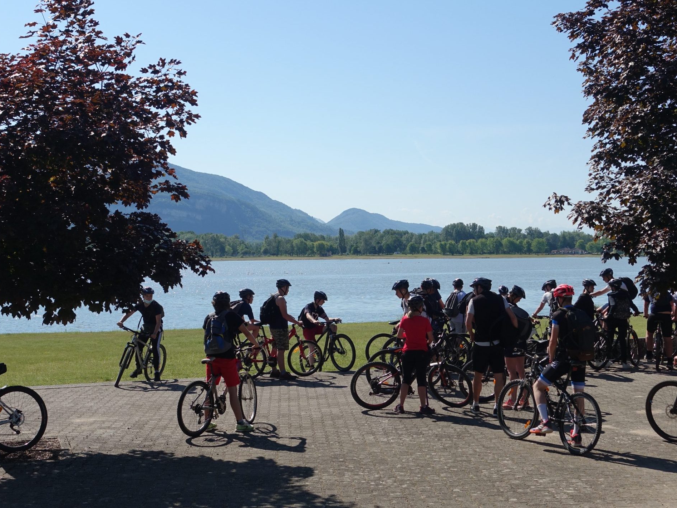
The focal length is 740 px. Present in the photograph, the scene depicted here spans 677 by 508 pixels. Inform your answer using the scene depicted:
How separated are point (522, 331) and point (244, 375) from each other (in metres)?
4.38

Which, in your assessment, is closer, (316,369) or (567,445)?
(567,445)

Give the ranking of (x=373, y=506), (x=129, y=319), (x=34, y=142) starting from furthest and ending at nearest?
(x=129, y=319), (x=34, y=142), (x=373, y=506)

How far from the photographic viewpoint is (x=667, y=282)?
989cm

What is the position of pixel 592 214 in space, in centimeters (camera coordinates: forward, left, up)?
(1094, -377, 58)

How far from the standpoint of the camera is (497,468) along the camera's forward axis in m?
7.43

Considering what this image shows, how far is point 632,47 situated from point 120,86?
7252 mm

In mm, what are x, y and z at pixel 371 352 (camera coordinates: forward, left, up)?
(16178, -712, -2146)

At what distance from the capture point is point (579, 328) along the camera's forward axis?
26.8 feet

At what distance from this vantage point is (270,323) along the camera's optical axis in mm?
13920

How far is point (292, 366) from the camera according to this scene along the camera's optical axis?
14.7m

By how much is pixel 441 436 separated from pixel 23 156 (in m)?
5.73

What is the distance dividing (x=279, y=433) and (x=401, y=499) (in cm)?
321

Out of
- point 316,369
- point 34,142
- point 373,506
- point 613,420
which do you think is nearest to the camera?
point 373,506

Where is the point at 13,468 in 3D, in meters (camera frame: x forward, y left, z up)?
(7.72, 3.37, -2.22)

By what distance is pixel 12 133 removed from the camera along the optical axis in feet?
25.5

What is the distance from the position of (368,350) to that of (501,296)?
4.88m

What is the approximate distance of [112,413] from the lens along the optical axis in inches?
421

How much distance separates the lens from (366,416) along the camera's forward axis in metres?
10.3

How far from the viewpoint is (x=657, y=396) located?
873 cm

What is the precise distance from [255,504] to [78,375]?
382 inches

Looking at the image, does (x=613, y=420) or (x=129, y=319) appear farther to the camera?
(x=129, y=319)

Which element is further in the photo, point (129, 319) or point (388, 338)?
point (129, 319)
